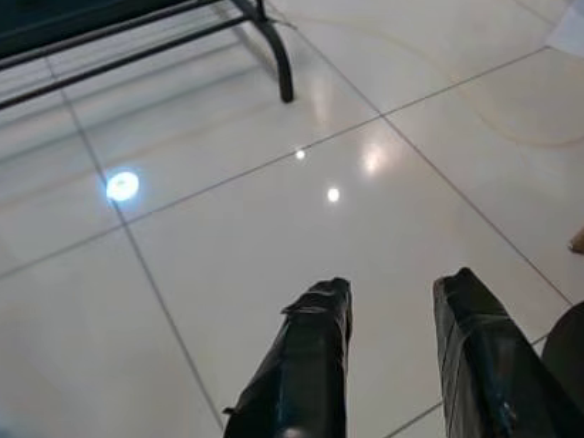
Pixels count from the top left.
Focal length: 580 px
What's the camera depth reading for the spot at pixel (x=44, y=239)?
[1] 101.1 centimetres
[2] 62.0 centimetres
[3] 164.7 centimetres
[1]
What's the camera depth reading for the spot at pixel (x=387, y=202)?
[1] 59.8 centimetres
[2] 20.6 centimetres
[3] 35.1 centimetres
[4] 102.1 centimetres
[4]
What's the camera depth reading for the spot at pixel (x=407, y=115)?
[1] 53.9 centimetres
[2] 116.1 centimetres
[2]
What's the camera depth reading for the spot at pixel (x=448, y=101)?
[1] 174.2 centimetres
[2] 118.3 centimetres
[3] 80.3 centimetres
[2]
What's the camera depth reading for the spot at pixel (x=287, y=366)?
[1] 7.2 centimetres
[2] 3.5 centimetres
[1]
